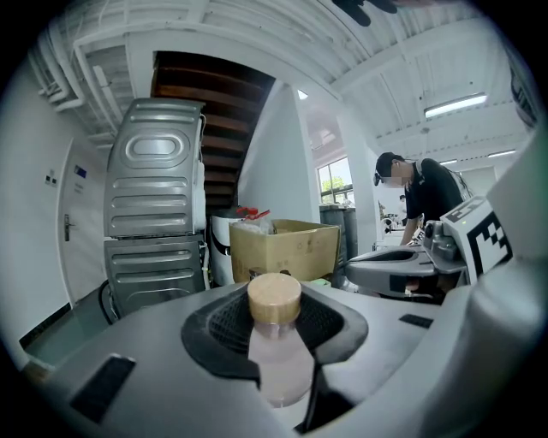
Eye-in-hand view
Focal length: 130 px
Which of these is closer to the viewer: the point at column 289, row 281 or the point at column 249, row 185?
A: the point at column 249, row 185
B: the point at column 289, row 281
B: the point at column 289, row 281
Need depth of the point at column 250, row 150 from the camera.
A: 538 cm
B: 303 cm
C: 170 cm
C: 170 cm
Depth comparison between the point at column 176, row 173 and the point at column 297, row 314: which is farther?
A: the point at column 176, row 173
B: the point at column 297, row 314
A: the point at column 176, row 173
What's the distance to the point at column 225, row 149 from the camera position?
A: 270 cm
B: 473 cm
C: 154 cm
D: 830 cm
C: 154 cm
